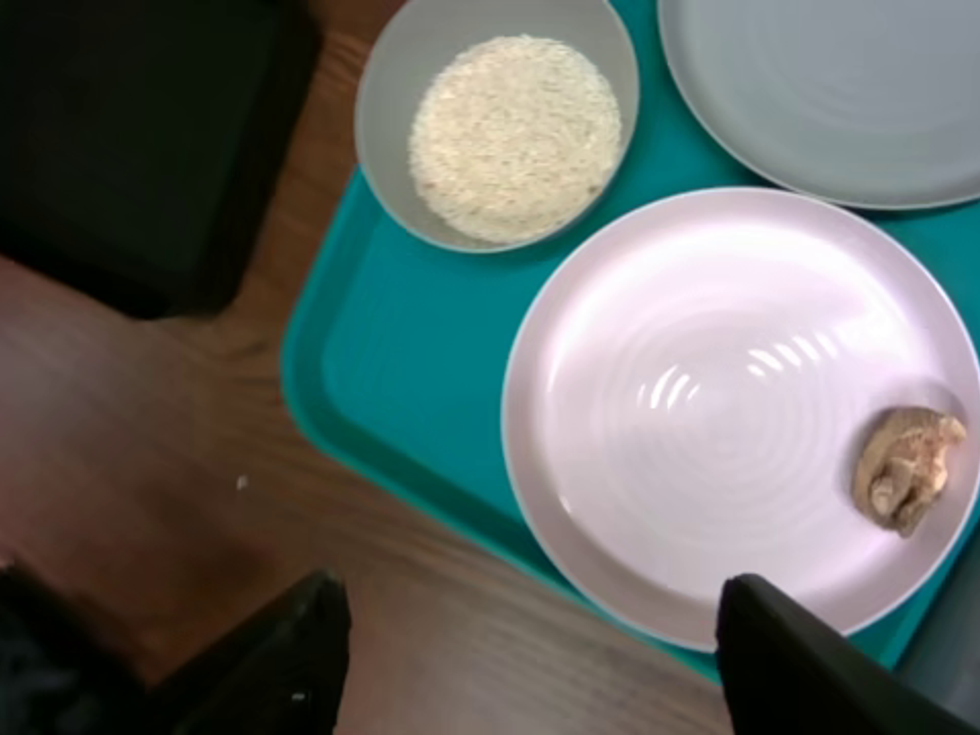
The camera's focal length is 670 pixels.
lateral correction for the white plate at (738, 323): Right
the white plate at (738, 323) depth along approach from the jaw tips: 19.3 centimeters
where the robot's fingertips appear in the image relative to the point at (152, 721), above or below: Above
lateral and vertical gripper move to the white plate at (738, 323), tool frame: 8.7 centimeters to the right; 3.0 centimeters down
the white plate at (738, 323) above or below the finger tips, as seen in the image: Above
